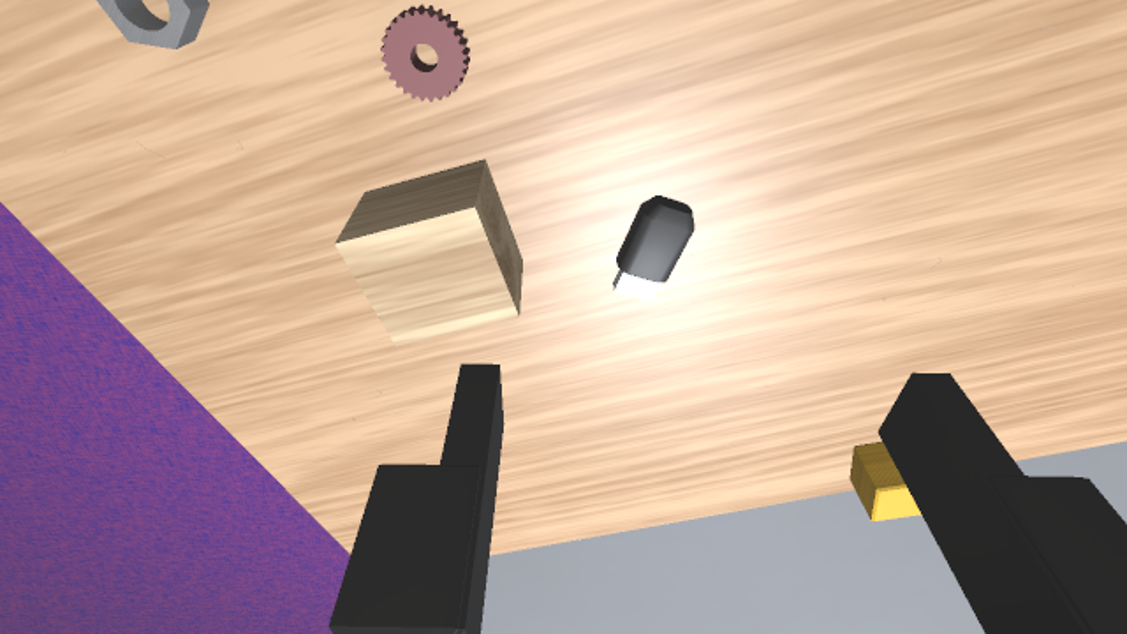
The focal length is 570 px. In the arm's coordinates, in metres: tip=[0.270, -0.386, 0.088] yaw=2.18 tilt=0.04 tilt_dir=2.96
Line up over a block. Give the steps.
Block: pixel (435, 254)
Where the gripper would land: (633, 172)
Error right in the picture ≈ -0.077 m
Error up in the picture ≈ -0.014 m
Picture right, in the arm's axes = (cos(yaw), sin(yaw)) = (cos(2.18), sin(2.18)) = (-0.572, 0.820)
Picture up, in the arm's axes = (-sin(yaw), cos(yaw)) = (-0.820, -0.572)
Move = error right * picture right + error up * picture up = -0.077 * (-0.572, 0.820) + (-0.014) * (-0.820, -0.572) = (0.056, -0.055) m
New position = tip + move = (0.270, -0.386) + (0.056, -0.055) = (0.326, -0.441) m
Distance to move = sqrt(0.056^2 + (-0.055)^2) = 0.078 m
Lined up already (within 0.02 m)? 0.078 >= 0.02, so no
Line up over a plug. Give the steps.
Plug: pixel (652, 247)
Where the gripper would land: (633, 172)
Error right in the picture ≈ 0.008 m
Error up in the picture ≈ -0.027 m
Picture right, in the arm's axes = (cos(yaw), sin(yaw)) = (cos(2.18), sin(2.18)) = (-0.572, 0.820)
Picture up, in the arm's axes = (-sin(yaw), cos(yaw)) = (-0.820, -0.572)
Move = error right * picture right + error up * picture up = 0.008 * (-0.572, 0.820) + (-0.027) * (-0.820, -0.572) = (0.018, 0.022) m
New position = tip + move = (0.270, -0.386) + (0.018, 0.022) = (0.288, -0.364) m
Distance to move = sqrt(0.018^2 + 0.022^2) = 0.028 m
Lined up already (within 0.02 m)? 0.028 >= 0.02, so no
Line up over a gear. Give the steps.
Gear: pixel (409, 60)
Where the gripper would land: (633, 172)
Error right in the picture ≈ -0.084 m
Error up in the picture ≈ 0.045 m
Picture right, in the arm's axes = (cos(yaw), sin(yaw)) = (cos(2.18), sin(2.18)) = (-0.572, 0.820)
Picture up, in the arm's axes = (-sin(yaw), cos(yaw)) = (-0.820, -0.572)
Move = error right * picture right + error up * picture up = -0.084 * (-0.572, 0.820) + 0.045 * (-0.820, -0.572) = (0.011, -0.095) m
New position = tip + move = (0.270, -0.386) + (0.011, -0.095) = (0.281, -0.481) m
Distance to move = sqrt(0.011^2 + (-0.095)^2) = 0.096 m
Lined up already (within 0.02 m)? 0.096 >= 0.02, so no
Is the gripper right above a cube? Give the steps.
Cube: pixel (879, 483)
Where the gripper would land: (633, 172)
Error right in the picture ≈ 0.154 m
Error up in the picture ≈ -0.174 m
Picture right, in the arm's axes = (cos(yaw), sin(yaw)) = (cos(2.18), sin(2.18)) = (-0.572, 0.820)
Picture up, in the arm's axes = (-sin(yaw), cos(yaw)) = (-0.820, -0.572)
Move = error right * picture right + error up * picture up = 0.154 * (-0.572, 0.820) + (-0.174) * (-0.820, -0.572) = (0.055, 0.226) m
New position = tip + move = (0.270, -0.386) + (0.055, 0.226) = (0.325, -0.160) m
Distance to move = sqrt(0.055^2 + 0.226^2) = 0.233 m
Lined up (within 0.02 m)? 0.233 >= 0.02, so no
